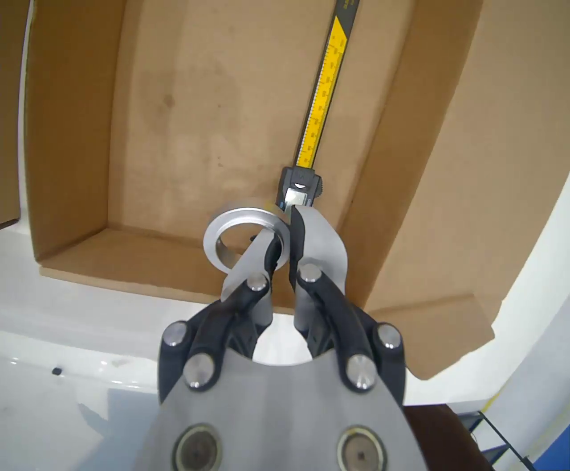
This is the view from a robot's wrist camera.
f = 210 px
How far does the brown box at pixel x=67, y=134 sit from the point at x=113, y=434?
38.6 centimeters
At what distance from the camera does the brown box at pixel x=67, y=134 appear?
11.6 centimeters
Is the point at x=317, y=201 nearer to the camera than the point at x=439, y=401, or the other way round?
the point at x=317, y=201
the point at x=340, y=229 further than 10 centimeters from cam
yes
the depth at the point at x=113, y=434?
26.2 centimeters
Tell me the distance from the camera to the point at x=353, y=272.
16.9 centimeters
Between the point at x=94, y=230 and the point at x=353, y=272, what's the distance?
20.4 centimeters
